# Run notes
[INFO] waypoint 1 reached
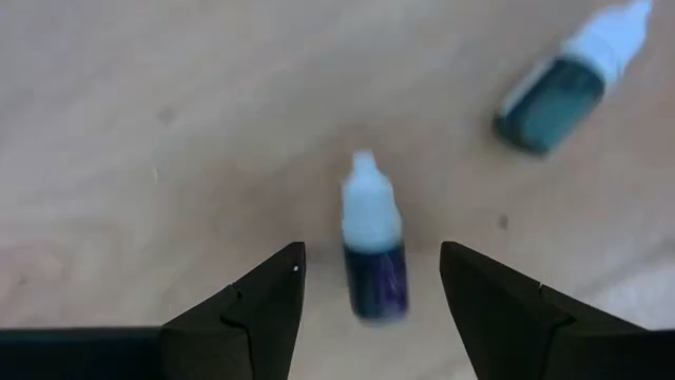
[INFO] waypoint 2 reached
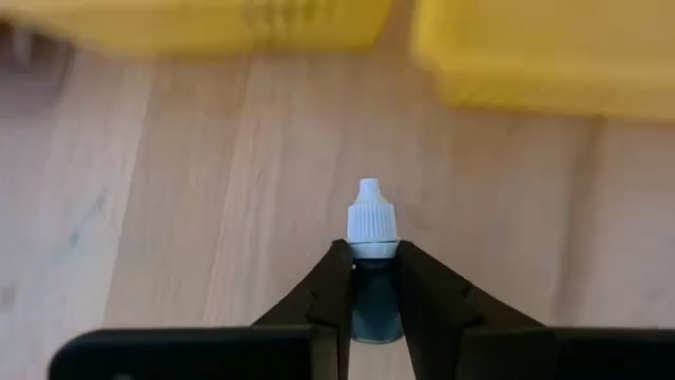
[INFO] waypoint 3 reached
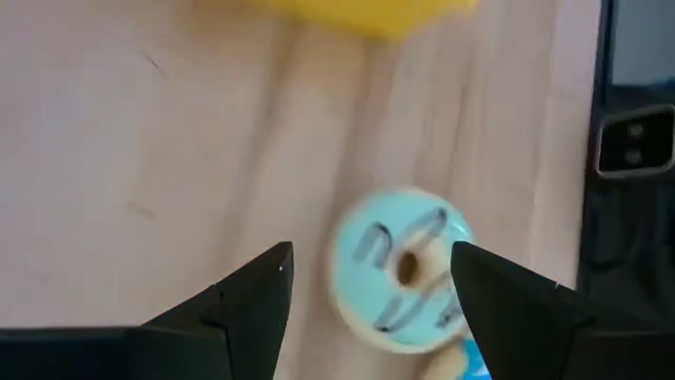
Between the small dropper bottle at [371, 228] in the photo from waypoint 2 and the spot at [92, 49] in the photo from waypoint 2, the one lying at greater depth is the spot at [92, 49] in the photo from waypoint 2.
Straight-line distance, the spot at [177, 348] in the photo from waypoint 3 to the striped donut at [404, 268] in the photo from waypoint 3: 14 cm.
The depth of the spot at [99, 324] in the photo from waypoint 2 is 15 cm.
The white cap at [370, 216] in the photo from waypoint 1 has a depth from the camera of 10 cm.
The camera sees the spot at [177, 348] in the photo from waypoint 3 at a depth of 4 cm.
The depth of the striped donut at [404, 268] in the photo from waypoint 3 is 18 cm.
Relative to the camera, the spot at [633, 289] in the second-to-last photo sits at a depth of 13 cm.
